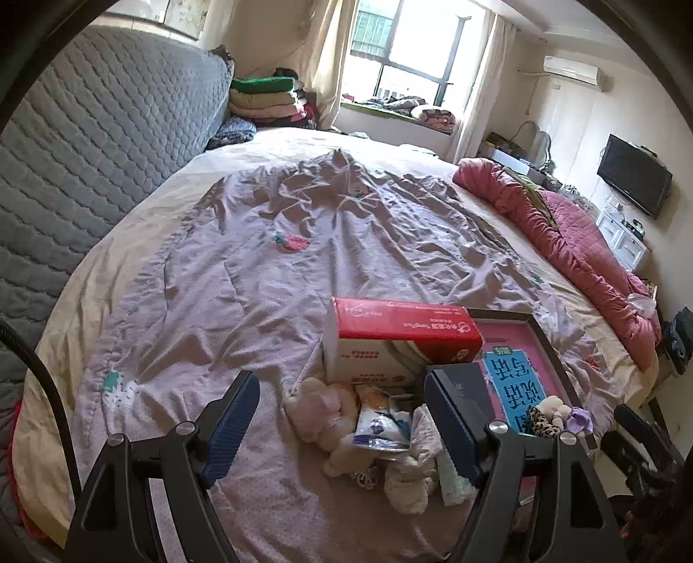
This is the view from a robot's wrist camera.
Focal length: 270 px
I want to know how far the surface at (560,347) is from the surface at (449,290).
They're about 29.4 cm apart.

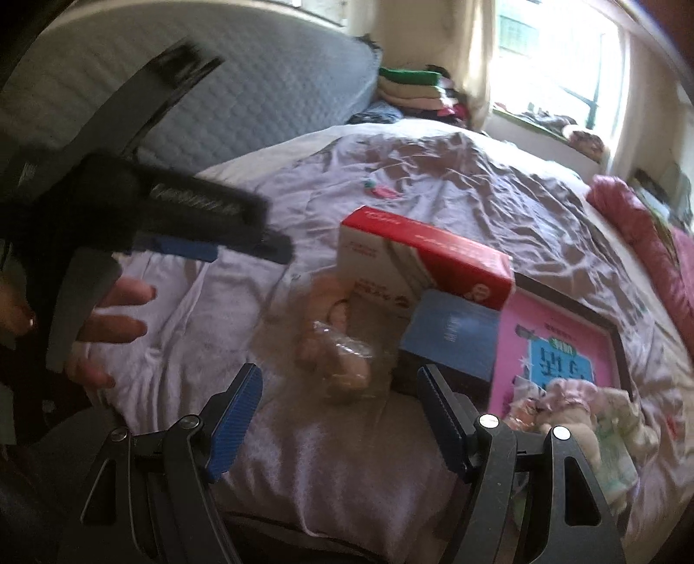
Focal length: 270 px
I want to know how far the surface at (534,299) is from the surface at (171,149).
They're about 75.0 cm apart.

